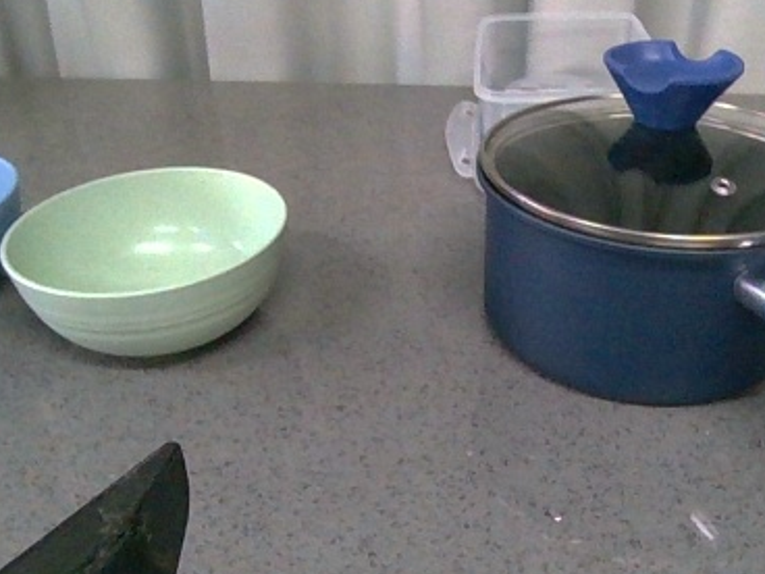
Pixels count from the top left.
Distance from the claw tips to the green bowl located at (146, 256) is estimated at 39.9 centimeters.
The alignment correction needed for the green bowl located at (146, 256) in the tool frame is 17.4 centimeters left and 14.8 centimeters down.
